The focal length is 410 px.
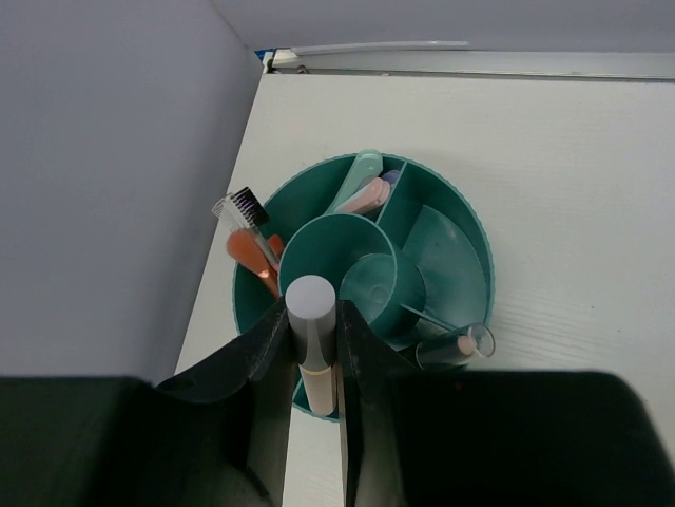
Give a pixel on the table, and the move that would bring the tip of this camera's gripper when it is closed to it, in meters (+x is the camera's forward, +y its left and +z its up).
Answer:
(570, 158), offset (0.140, -0.173, 0.088)

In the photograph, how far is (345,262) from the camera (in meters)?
0.284

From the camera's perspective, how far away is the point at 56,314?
0.298 metres

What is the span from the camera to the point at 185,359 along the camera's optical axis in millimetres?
365

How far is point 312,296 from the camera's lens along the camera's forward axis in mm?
119

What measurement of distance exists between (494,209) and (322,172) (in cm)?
13.4

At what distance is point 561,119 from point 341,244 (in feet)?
0.626

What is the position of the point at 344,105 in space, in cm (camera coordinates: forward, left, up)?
(36.4, -0.9, 13.6)

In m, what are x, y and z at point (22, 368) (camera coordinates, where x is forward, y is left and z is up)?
(0.284, 0.217, -0.075)

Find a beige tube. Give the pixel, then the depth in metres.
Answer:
(311, 301), 0.118 metres

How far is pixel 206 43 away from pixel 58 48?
0.140 m

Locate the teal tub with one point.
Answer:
(469, 227)

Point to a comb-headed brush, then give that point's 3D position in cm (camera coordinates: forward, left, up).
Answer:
(246, 208), at (23.7, 5.0, 2.9)

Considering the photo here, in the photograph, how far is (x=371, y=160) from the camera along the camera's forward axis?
232 millimetres

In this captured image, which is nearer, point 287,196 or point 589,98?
point 287,196

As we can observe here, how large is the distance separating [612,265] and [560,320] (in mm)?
49

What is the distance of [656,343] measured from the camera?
250 mm

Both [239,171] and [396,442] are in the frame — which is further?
[239,171]

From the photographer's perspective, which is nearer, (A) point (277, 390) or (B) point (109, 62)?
(A) point (277, 390)

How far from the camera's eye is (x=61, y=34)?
26.3 cm

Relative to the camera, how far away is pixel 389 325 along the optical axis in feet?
0.729
